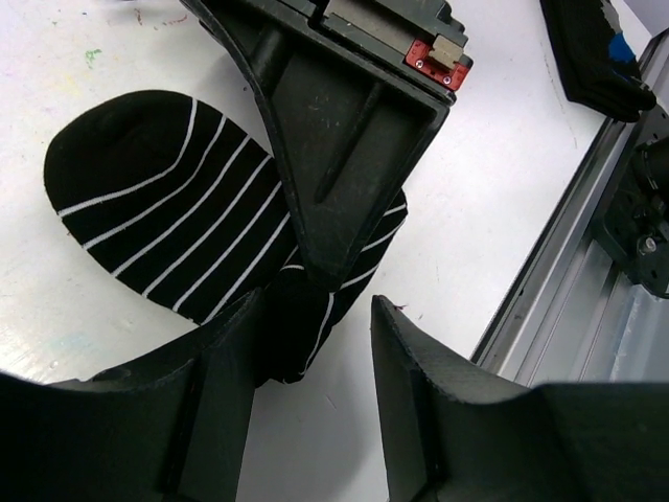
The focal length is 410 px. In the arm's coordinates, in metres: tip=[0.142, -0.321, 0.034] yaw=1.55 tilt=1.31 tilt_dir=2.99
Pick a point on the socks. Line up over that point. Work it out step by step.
Socks: at (156, 209)
Going straight down, the gripper lands at: (308, 307)
Error right in the image ≈ -0.060 m
Error up in the image ≈ 0.034 m
Image right, in the arm's axes = (cos(yaw), sin(yaw)) = (cos(1.55), sin(1.55)) = (0.021, 1.000)
Image up, in the arm's axes = (-sin(yaw), cos(yaw)) = (-1.000, 0.021)
Move = error right × image right + error up × image up = -0.060 × (0.021, 1.000) + 0.034 × (-1.000, 0.021) = (-0.035, -0.059) m
Target = tip + move = (0.142, -0.321) + (-0.035, -0.059) = (0.107, -0.380) m
Length of the move = √((-0.035)² + (-0.059)²) = 0.069 m
Lined up before moving (within 0.02 m)? 0.069 ≥ 0.02, so no
